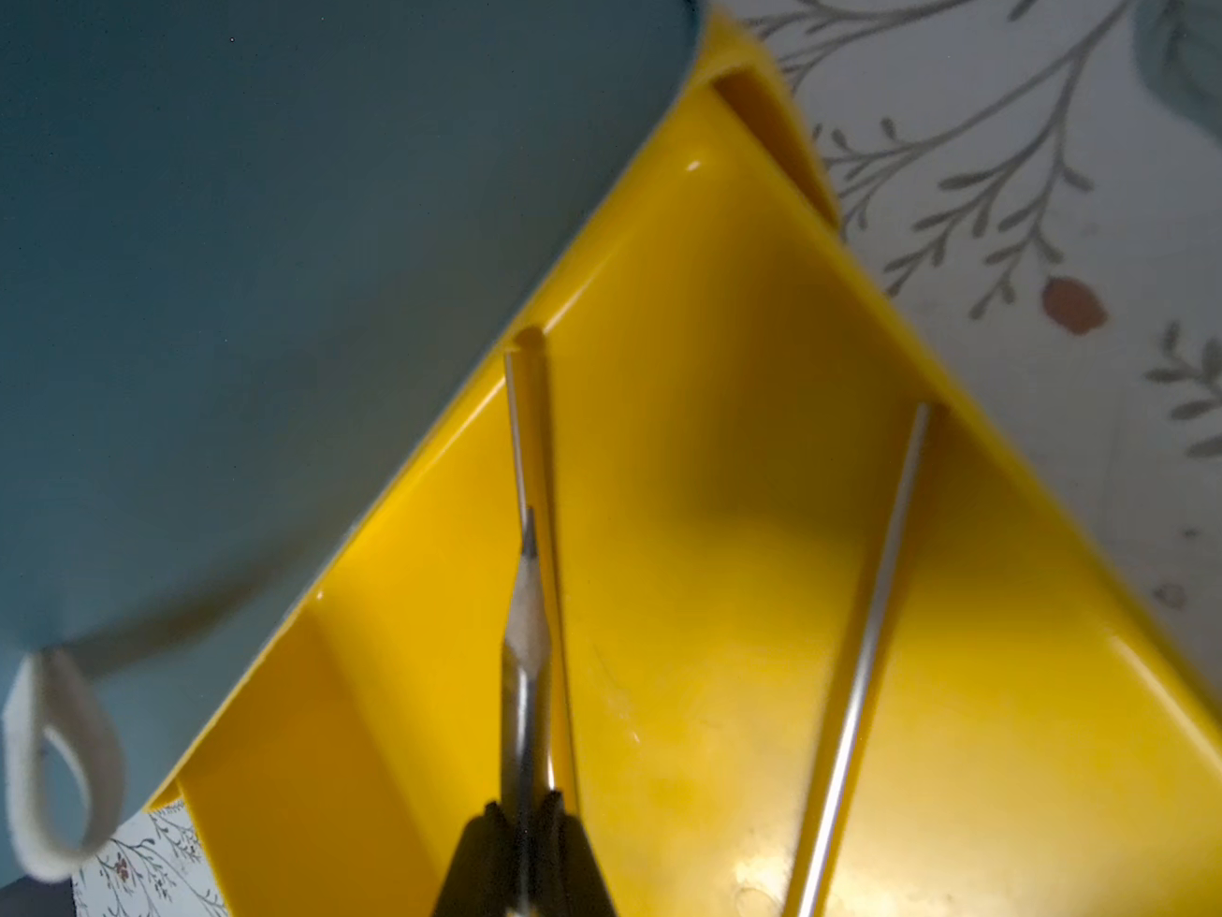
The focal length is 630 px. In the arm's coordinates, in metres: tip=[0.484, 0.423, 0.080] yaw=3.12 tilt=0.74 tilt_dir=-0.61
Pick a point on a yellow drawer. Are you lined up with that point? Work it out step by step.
Yellow drawer: pixel (972, 718)
Going straight down, the gripper lands at: (691, 717)
Error right in the image ≈ 0.051 m
Error up in the image ≈ 0.011 m
Image right, in the arm's axes = (cos(yaw), sin(yaw)) = (cos(3.12), sin(3.12)) = (-1.000, 0.022)
Image up, in the arm's axes = (-sin(yaw), cos(yaw)) = (-0.022, -1.000)
Move = error right · image right + error up · image up = 0.051 · (-1.000, 0.022) + 0.011 · (-0.022, -1.000) = (-0.051, -0.010) m
Target = tip + move = (0.484, 0.423) + (-0.051, -0.010) = (0.433, 0.413) m
Distance to move = √((-0.051)² + (-0.010)²) = 0.052 m
Lined up (within 0.02 m)? 0.052 ≥ 0.02, so no
